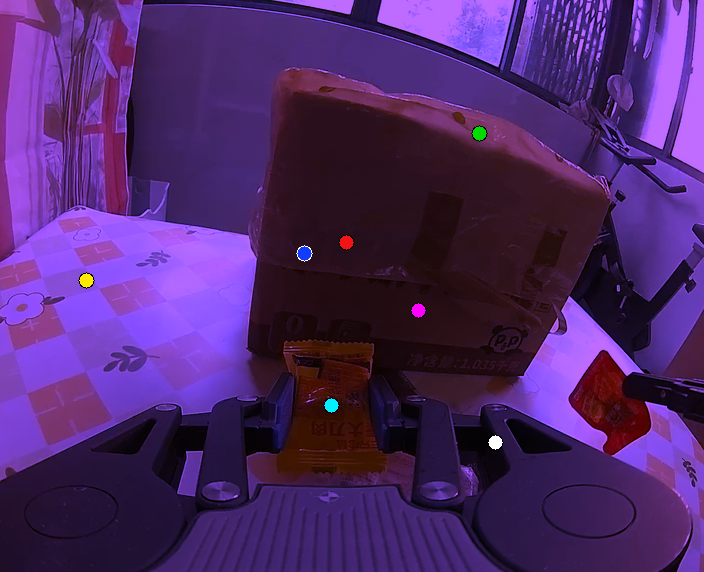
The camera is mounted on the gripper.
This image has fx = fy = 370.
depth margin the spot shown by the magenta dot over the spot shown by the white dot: 22.0 cm.
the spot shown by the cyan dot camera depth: 13.9 cm.
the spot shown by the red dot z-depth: 25.6 cm.
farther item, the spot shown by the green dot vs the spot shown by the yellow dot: The spot shown by the yellow dot.
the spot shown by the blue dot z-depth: 25.7 cm.
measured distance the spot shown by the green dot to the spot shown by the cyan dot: 19.7 cm.
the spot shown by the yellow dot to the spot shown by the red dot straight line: 28.9 cm.
